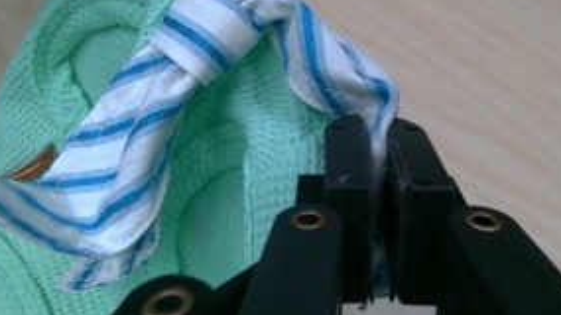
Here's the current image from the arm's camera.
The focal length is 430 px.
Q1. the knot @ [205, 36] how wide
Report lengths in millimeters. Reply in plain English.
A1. Around 17mm, I'd say.

